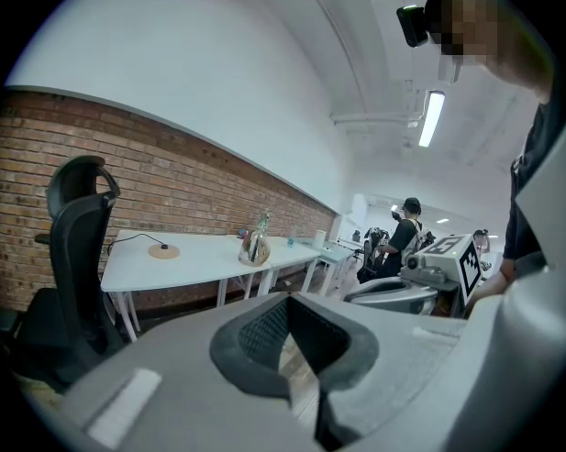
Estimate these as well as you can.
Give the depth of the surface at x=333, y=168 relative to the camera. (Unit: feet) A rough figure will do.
8 feet
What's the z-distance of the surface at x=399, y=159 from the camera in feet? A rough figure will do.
8 feet
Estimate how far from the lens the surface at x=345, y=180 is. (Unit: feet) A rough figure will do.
10 feet
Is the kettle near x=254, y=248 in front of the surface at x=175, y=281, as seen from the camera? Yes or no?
no
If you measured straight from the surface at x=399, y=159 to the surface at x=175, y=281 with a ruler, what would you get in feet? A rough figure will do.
14 feet
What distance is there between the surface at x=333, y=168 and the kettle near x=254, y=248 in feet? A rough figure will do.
7 feet
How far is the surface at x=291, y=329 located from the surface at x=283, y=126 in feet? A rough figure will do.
5 feet
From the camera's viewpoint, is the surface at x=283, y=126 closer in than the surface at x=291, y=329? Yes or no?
no
